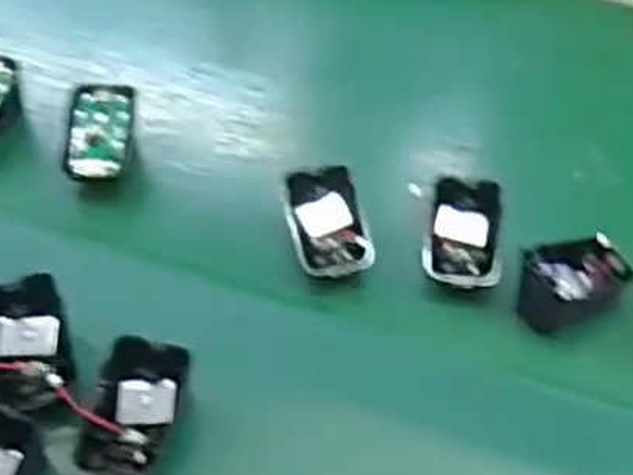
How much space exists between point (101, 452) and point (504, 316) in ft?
0.778

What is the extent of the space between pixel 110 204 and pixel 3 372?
0.545 ft

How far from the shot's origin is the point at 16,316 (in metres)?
0.519

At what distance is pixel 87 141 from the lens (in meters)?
0.634

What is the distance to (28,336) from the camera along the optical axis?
51.7 cm

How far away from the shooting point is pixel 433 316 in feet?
1.836

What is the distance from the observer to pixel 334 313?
1.875 ft

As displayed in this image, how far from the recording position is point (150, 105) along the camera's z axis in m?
0.678

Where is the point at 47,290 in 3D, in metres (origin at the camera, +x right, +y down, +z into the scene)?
(-0.142, 0.028, 0.515)

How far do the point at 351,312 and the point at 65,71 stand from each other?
29.1cm

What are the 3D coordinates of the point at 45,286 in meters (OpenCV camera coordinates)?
(-0.143, 0.026, 0.516)

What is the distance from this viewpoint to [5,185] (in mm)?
648

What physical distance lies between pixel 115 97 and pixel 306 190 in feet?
0.509

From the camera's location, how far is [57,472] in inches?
19.24

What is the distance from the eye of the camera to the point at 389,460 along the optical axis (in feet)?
1.636

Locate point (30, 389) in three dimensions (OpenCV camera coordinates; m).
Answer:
(-0.150, 0.080, 0.515)

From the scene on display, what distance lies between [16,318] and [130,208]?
137 mm

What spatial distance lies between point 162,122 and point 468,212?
22.8 cm
